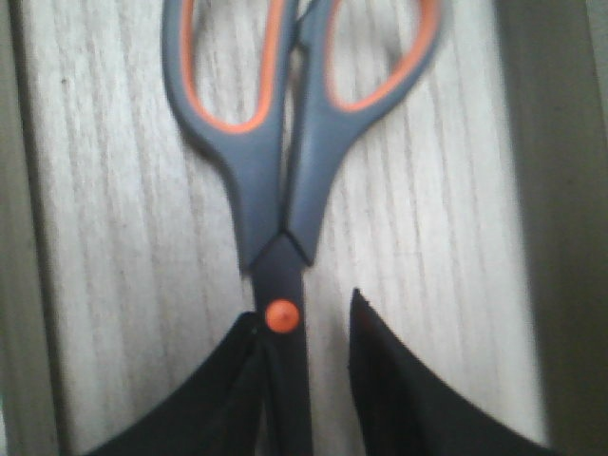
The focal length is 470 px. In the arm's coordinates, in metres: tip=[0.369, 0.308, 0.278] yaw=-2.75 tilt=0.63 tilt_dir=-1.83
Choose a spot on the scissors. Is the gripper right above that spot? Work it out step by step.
Scissors: pixel (256, 176)
Spot straight below the gripper: (274, 334)
Offset right in the picture ≈ -0.006 m
Offset up in the picture ≈ 0.048 m
Picture right, in the arm's axes = (cos(yaw), sin(yaw)) = (cos(-2.75), sin(-2.75)) = (-0.924, -0.382)
Picture up, in the arm's axes = (-sin(yaw), cos(yaw)) = (0.382, -0.924)
Move = offset right × picture right + offset up × picture up = -0.006 × (-0.924, -0.382) + 0.048 × (0.382, -0.924) = (0.024, -0.042) m
Goal = tip + move = (0.369, 0.308) + (0.024, -0.042) = (0.393, 0.266) m
Distance to move = √(0.024² + (-0.042)²) = 0.048 m
Lined up (within 0.02 m)? 0.048 ≥ 0.02, so no
